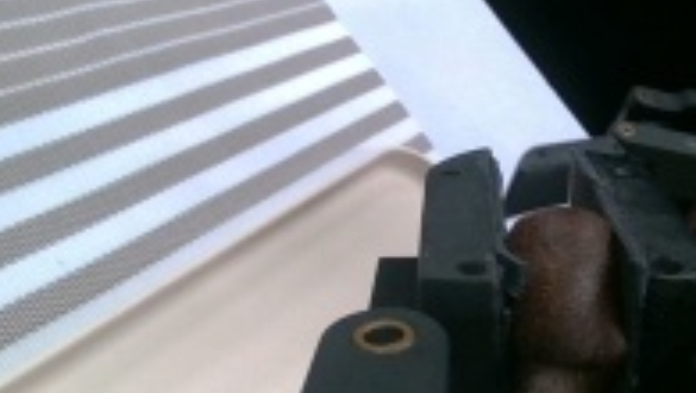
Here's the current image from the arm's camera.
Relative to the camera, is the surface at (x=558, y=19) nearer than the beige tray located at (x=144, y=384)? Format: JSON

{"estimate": false}

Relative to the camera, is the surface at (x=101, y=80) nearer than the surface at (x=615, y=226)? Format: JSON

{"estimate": false}

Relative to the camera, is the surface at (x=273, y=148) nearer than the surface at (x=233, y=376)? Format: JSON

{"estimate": false}

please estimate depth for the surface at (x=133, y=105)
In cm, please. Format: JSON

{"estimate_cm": 32.6}

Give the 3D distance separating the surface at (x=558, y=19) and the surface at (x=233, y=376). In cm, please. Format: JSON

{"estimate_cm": 94.5}

